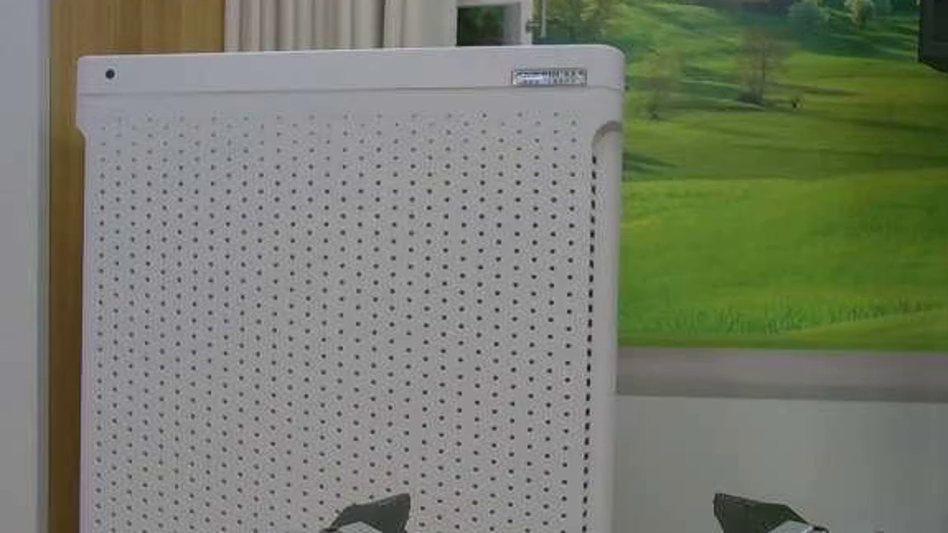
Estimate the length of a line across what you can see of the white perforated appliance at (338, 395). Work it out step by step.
Actual span ≈ 53.0 cm
Edge pixels: (84, 396), (613, 394)
Span in the image = √((613 - 84)² + (396 - 394)²) = 529 px
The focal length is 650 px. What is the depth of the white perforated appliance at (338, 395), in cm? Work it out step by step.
Depth = focal length × actual span / span in the image = 650 × 53.0 / 529 = 65.1 cm
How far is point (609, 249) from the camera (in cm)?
60.8
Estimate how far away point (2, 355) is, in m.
0.697
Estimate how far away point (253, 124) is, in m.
0.624
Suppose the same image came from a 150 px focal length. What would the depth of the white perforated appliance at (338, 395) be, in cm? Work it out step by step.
Depth = focal length × actual span / span in the image = 150 × 53.0 / 529 = 15.0 cm
